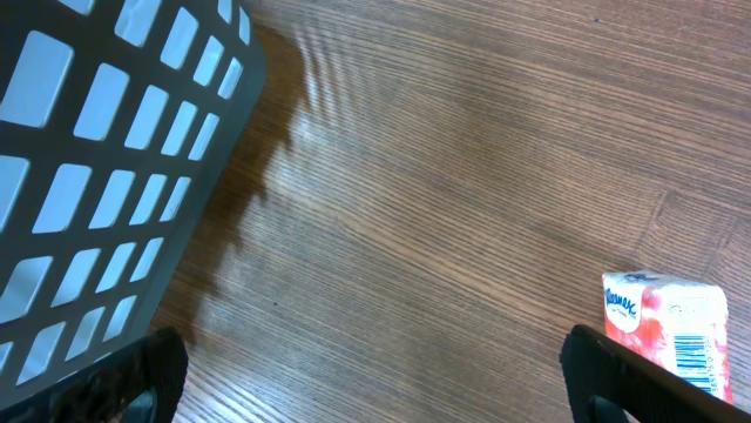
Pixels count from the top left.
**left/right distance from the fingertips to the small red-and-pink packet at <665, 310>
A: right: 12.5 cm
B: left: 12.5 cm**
A: right: 12.5 cm

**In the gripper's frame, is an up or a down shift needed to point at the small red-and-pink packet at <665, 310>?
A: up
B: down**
B: down

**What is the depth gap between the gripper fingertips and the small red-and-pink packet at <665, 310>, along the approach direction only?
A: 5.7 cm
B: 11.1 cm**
A: 5.7 cm

